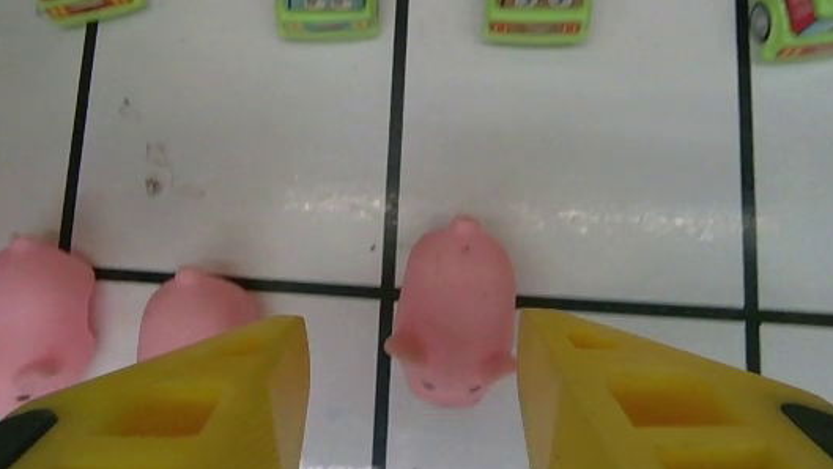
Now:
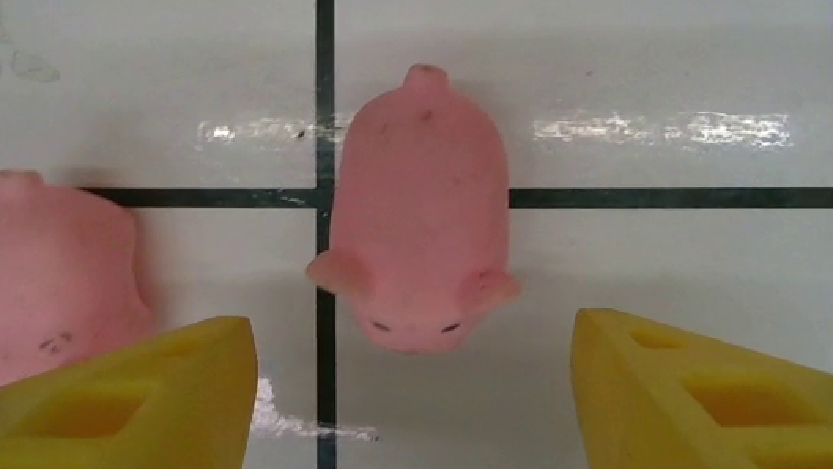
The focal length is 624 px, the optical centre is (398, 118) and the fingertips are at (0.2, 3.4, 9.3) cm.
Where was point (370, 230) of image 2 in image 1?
[426, 322]
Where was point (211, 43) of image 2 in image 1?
[314, 180]
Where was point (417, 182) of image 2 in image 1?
[457, 293]
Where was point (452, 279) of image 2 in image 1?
[477, 358]
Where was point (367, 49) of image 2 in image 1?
[422, 192]
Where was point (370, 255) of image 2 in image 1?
[426, 339]
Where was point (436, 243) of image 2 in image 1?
[468, 333]
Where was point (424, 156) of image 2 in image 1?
[463, 276]
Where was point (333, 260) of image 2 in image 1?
[400, 340]
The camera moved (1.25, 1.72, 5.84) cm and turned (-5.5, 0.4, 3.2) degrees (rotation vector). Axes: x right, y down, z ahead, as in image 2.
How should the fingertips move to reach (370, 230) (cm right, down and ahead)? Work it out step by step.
Match in image 1: (426, 322)
Lens distortion: small
With the camera's turn undone = (426, 322) rotated by (5.5, -0.4, -3.2) degrees = (430, 256)
Shift in x = 430 - 370 = 60 px
Pixels from centre = 430 - 398 = 32 px
Depth = (focal length · move right - pixels from centre · move ahead) / shift = (624 · 1.25 - 32 · 5.84) / 60 = (780 - 186.88) / 60 = 593.12 / 60 = 9.9 cm
Right of the camera = (x - centre x) · depth / focal length = (370 - 398) · 9.9 / 624 = -0.4 cm
Down from the camera = (y - centre y) · depth / focal length = (230 - 118) · 9.9 / 624 = 1.8 cm
Offset = (right, down, depth) - fingertips = (-0.4, 1.8, 9.9) - (0.2, 3.4, 9.3) = (-0.6, -1.6, 0.6) cm
Is that point where the fingertips would close? maybe
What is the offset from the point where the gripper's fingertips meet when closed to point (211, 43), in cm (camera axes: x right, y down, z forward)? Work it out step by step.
Match in image 1: (314, 180)
Lens distortion: small
With the camera's turn undone = (314, 180) rotated by (5.5, -0.4, -3.2) degrees = (312, 125)
Shift in x = 312 - 211 = 101 px
Pixels from centre = 312 - 398 = -86 px
Depth = (focal length · move right - pixels from centre · move ahead) / shift = (624 · 1.25 - (-86) · 5.84) / 101 = (780 - (-502.24)) / 101 = 1282.24 / 101 = 12.7 cm
Right of the camera = (x - centre x) · depth / focal length = (211 - 398) · 12.7 / 624 = -3.8 cm
Down from the camera = (y - centre y) · depth / focal length = (43 - 118) · 12.7 / 624 = -1.5 cm
Offset = (right, down, depth) - fingertips = (-3.8, -1.5, 12.7) - (0.2, 3.4, 9.3) = (-4.0, -4.9, 3.4) cm
Is that point where the fingertips would close? no
